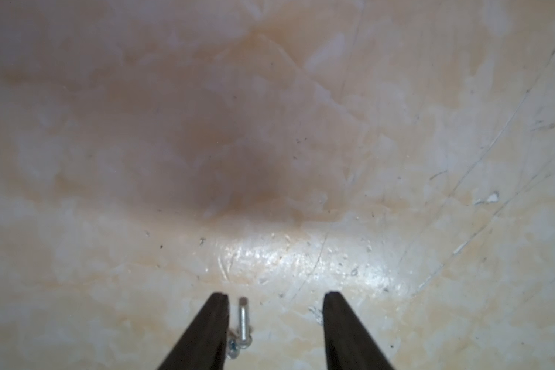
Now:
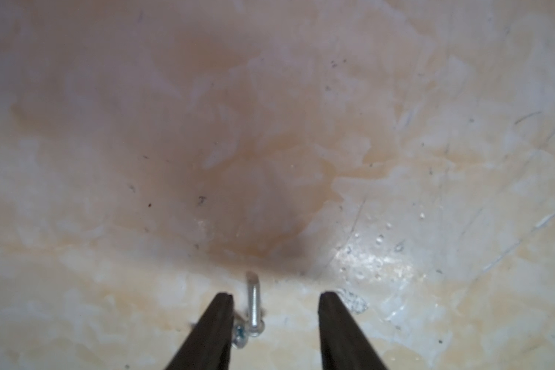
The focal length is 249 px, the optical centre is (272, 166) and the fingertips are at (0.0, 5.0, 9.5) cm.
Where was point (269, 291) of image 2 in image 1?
[255, 312]
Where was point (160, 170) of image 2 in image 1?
[170, 219]
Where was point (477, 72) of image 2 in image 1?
[399, 145]
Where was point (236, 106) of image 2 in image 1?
[228, 172]
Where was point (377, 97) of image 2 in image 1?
[330, 163]
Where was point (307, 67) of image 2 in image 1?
[279, 143]
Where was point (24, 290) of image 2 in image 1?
[55, 319]
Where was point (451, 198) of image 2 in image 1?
[390, 234]
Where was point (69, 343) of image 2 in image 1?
[91, 363]
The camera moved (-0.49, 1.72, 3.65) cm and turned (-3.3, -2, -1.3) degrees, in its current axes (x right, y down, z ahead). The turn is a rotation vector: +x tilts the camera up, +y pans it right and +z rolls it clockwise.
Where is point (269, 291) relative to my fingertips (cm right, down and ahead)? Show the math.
Same point in image 1: (255, 312)
Lens distortion: small
Without the rotation = (255, 312) rotated by (3.3, 2, 1.3) degrees = (261, 293)
Shift in x = 261 - 269 = -8 px, too small to triangulate
Depth by eye ≈ 11.9 cm
Right of the camera ≈ -0.2 cm
Down from the camera ≈ 5.6 cm
From the fingertips = (right, down, depth) - fingertips = (-0.2, 5.6, 11.9) - (0.0, 5.0, 9.5) = (-0.2, 0.6, 2.4) cm
Between the fingers? no
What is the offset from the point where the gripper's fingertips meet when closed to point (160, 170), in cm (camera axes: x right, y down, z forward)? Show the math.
Same point in image 1: (170, 219)
Lens distortion: small, but non-square pixels can throw off triangulation
Depth by eye ≈ 10.8 cm
Right of the camera = (x - centre x) * depth / focal length = (160 - 272) * 10.8 / 249 = -4.9 cm
Down from the camera = (y - centre y) * depth / focal length = (170 - 166) * 10.8 / 249 = 0.2 cm
From the fingertips = (right, down, depth) - fingertips = (-4.9, 0.2, 10.8) - (0.0, 5.0, 9.5) = (-4.9, -4.8, 1.3) cm
Between the fingers? no
